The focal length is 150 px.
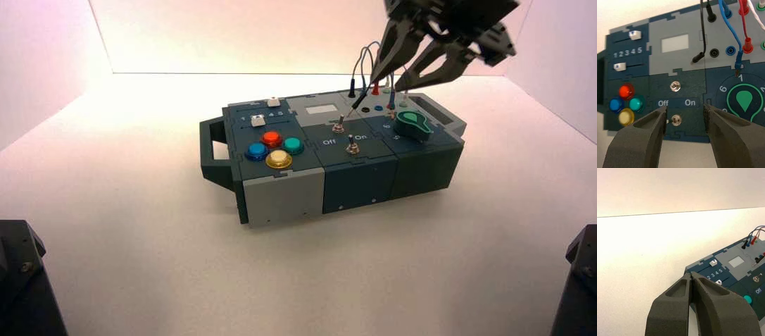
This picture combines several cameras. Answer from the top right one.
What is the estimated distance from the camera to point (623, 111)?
0.270m

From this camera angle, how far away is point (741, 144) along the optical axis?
79 millimetres

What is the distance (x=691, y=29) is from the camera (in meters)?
0.244

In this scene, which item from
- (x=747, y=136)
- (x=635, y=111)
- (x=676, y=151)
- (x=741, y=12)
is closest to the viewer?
(x=747, y=136)

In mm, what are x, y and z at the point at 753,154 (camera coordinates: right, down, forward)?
(34, 33, 71)

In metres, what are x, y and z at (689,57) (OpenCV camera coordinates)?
(0.014, -0.042, 0.240)

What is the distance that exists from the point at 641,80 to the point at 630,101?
0.042m

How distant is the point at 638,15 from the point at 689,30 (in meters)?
0.223

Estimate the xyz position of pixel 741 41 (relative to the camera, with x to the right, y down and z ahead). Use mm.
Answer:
(86, -61, 213)

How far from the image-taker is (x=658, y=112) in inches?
4.63

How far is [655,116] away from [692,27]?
0.599 ft

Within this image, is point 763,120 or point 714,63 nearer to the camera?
point 763,120

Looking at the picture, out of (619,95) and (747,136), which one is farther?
(619,95)

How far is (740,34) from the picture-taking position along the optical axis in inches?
8.47

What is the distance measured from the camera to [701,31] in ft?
0.779

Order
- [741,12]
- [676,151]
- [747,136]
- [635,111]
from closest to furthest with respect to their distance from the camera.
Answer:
[747,136]
[741,12]
[635,111]
[676,151]

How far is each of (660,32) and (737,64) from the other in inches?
5.75

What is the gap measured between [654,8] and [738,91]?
1.025ft

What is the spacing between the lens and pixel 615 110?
0.271 m

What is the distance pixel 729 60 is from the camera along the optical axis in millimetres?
217

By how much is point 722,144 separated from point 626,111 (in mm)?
200

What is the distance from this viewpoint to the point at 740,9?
8.63 inches

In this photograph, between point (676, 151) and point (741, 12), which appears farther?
point (676, 151)
